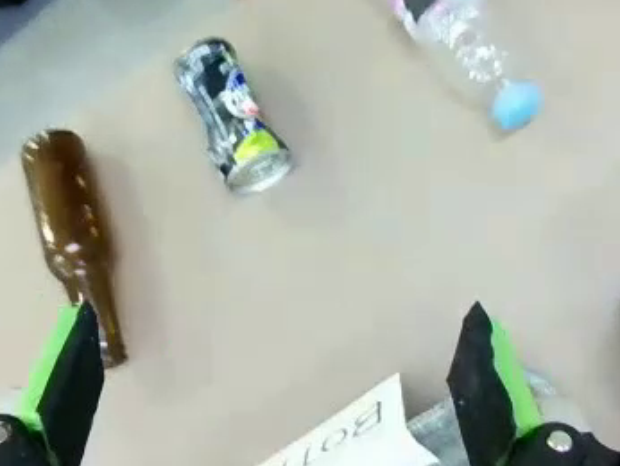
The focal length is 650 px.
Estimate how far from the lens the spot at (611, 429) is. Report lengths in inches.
13 in

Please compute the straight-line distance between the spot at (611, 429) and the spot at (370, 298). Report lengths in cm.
17 cm

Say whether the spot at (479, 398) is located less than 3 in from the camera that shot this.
no

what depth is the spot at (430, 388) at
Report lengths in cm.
38 cm

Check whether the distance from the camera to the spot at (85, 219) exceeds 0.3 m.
yes

